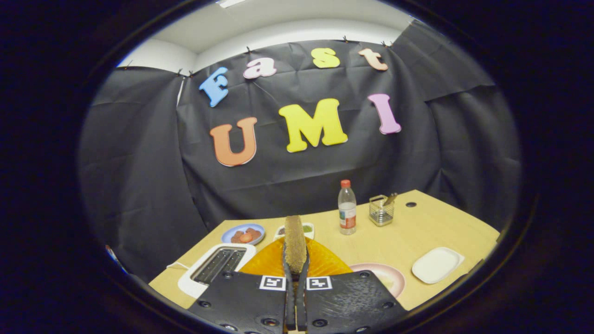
Which sits in front relative to the camera, the bench near (417,227) or the surface at (313,222)? Answer in a sentence. -> Between the bench near (417,227) and the surface at (313,222), the one more in the foreground is the bench near (417,227).
How far back from the lens is the surface at (392,131)? No need to be exact. Answer in a sentence. -> The z-distance from the camera to the surface at (392,131) is 812 mm.
Can you tell how far the surface at (255,84) is from the camera? No need to be exact. Answer in a sentence. -> Looking through the camera, the surface at (255,84) is about 800 mm away.
Which of the surface at (306,234) or the surface at (189,93) is the shorter distance from the camera? Answer in a sentence. -> Of the surface at (189,93) and the surface at (306,234), the one nearer the lens is the surface at (306,234).
What is the depth value of the surface at (320,74)? No need to be exact. Answer in a sentence. -> The z-distance from the camera to the surface at (320,74) is 788 mm.
Give me the range from the camera to the surface at (236,80). No need to be exact. Answer in a sentence. -> The surface at (236,80) appears at a camera distance of 790 mm.
